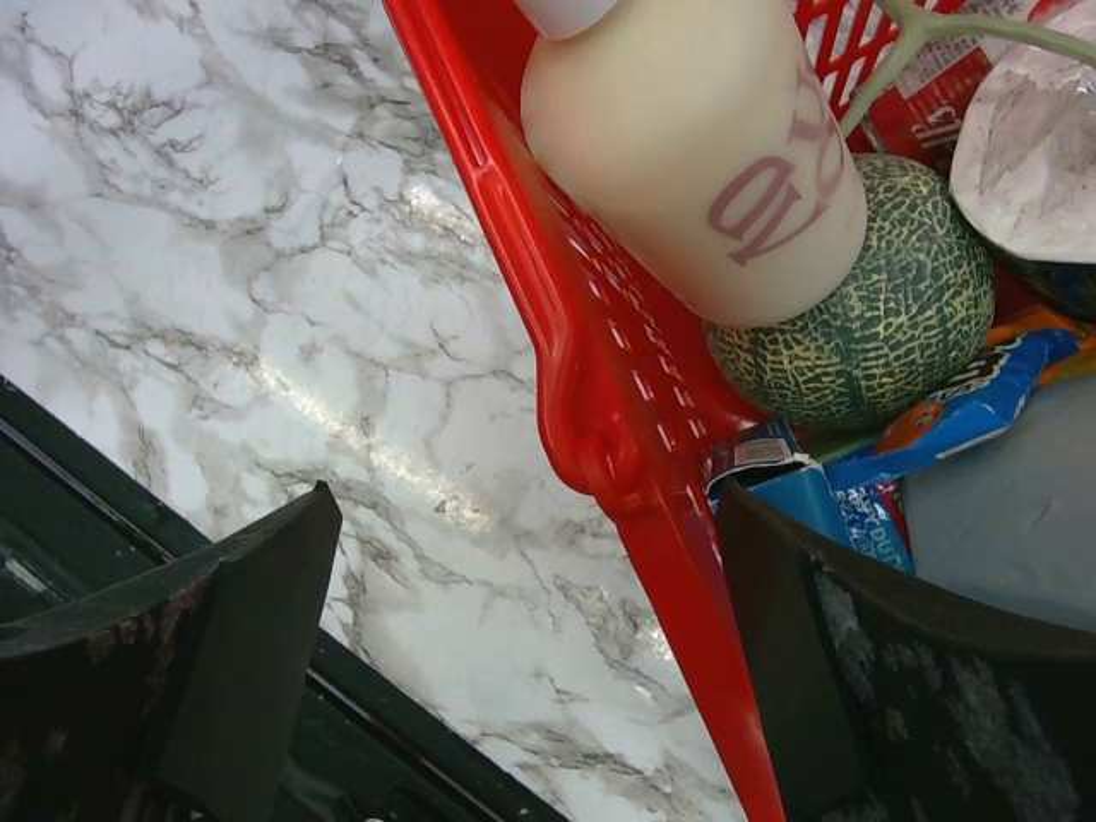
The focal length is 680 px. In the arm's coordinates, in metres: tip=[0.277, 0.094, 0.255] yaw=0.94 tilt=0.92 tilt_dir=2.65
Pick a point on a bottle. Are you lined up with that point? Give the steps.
Bottle: at (702, 154)
Where the gripper would land if lowered straight down: (618, 463)
Error right in the picture ≈ 0.041 m
Error up in the picture ≈ 0.086 m
Picture right, in the arm's axes = (cos(yaw), sin(yaw)) = (cos(0.94), sin(0.94)) = (0.590, 0.808)
Picture up, in the arm's axes = (-sin(yaw), cos(yaw)) = (-0.808, 0.590)
Move = error right × picture right + error up × picture up = 0.041 × (0.590, 0.808) + 0.086 × (-0.808, 0.590) = (-0.045, 0.084) m
New position = tip + move = (0.277, 0.094) + (-0.045, 0.084) = (0.232, 0.178) m
Length of the move = √((-0.045)² + 0.084²) = 0.095 m
Lined up (within 0.02 m)? 0.095 ≥ 0.02, so no
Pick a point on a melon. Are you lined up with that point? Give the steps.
Melon: at (874, 309)
Where the gripper would land if lowered straight down: (618, 463)
Error right in the picture ≈ 0.107 m
Error up in the picture ≈ 0.061 m
Picture right, in the arm's axes = (cos(yaw), sin(yaw)) = (cos(0.94), sin(0.94)) = (0.590, 0.808)
Picture up, in the arm's axes = (-sin(yaw), cos(yaw)) = (-0.808, 0.590)
Move = error right × picture right + error up × picture up = 0.107 × (0.590, 0.808) + 0.061 × (-0.808, 0.590) = (0.014, 0.122) m
New position = tip + move = (0.277, 0.094) + (0.014, 0.122) = (0.291, 0.216) m
Length of the move = √(0.014² + 0.122²) = 0.123 m
Lined up (within 0.02 m)? 0.123 ≥ 0.02, so no
